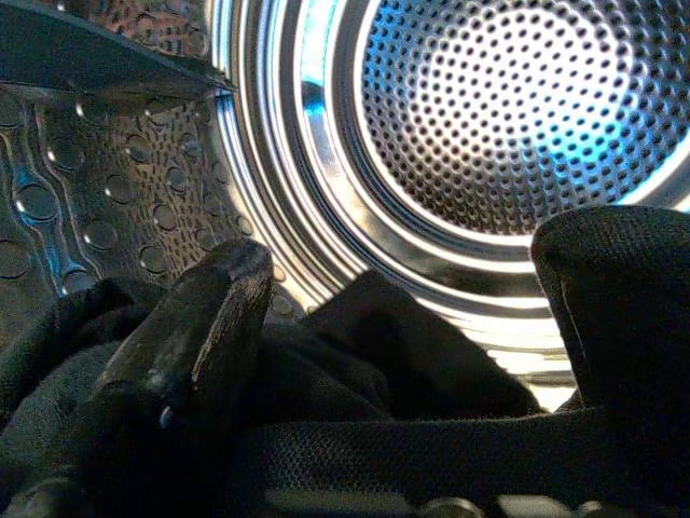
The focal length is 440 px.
which one is more distant the steel drum located at <507, 120> or the point at <16, 165> The steel drum located at <507, 120>.
What's the range from the camera to the point at <183, 420>? About 6.0 cm.
depth of the point at <205, 177> About 44.7 cm.
please estimate depth for the point at <308, 103> About 48.0 cm.
Farther one, the point at <266, 487> or the point at <663, 149>? The point at <663, 149>.
How far does the camera sit from the point at <570, 163>? About 43.1 cm.
